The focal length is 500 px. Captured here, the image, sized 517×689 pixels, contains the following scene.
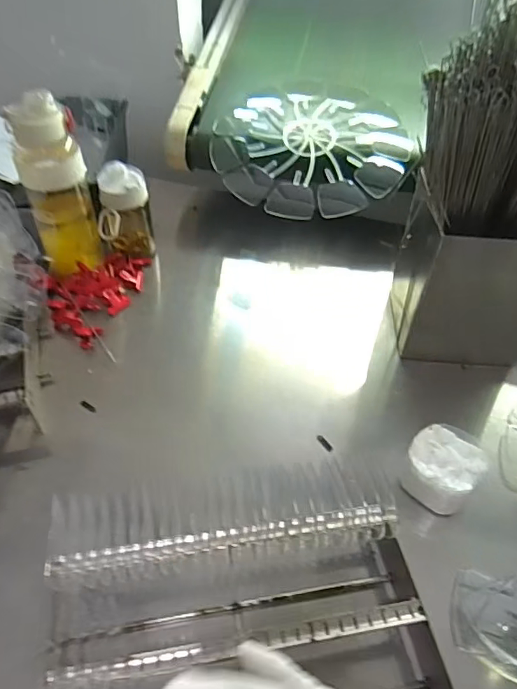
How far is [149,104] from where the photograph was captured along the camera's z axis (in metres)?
1.00

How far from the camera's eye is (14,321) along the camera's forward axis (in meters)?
0.62

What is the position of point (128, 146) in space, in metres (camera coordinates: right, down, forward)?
(-0.263, -0.403, 1.007)

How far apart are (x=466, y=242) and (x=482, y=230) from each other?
1.56 inches

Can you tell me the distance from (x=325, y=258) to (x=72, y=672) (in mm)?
821

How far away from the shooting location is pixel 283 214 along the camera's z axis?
2.497 ft

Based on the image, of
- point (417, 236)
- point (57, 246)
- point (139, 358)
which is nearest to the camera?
point (417, 236)

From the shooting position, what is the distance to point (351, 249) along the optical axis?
98.9 centimetres

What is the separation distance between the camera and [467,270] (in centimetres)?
57.9

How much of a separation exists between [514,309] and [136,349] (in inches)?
25.33

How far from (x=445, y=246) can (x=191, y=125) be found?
0.50 m

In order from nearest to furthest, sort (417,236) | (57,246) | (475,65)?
1. (475,65)
2. (417,236)
3. (57,246)

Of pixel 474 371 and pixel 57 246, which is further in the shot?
pixel 57 246

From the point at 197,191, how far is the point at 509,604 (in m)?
0.87

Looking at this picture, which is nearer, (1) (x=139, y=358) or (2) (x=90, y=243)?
(2) (x=90, y=243)

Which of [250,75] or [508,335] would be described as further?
[250,75]

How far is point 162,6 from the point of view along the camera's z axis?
92.3 centimetres

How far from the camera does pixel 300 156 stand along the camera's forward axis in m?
0.79

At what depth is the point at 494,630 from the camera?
52.8 centimetres

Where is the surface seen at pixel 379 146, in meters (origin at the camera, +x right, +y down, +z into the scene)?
(0.193, -0.316, 0.790)

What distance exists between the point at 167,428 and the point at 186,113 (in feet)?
2.02

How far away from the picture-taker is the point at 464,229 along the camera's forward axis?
1.847 feet

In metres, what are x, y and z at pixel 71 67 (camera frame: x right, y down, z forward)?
(-0.337, -0.499, 0.894)
